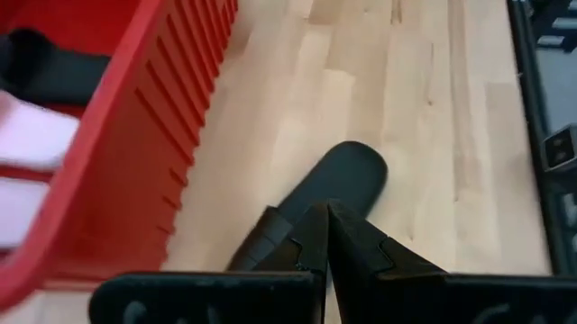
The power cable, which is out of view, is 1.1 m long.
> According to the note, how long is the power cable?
The power cable is 1.1 m long.
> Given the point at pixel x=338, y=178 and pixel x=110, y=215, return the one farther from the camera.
the point at pixel x=338, y=178
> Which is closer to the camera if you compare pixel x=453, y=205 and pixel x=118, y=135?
pixel x=118, y=135
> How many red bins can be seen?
One
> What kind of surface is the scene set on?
A light wooden tabletop
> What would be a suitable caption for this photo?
A dark, rounded object lies beside a red plastic bin, with a black gripper in front of it.
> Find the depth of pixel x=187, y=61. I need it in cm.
about 33.5 centimeters
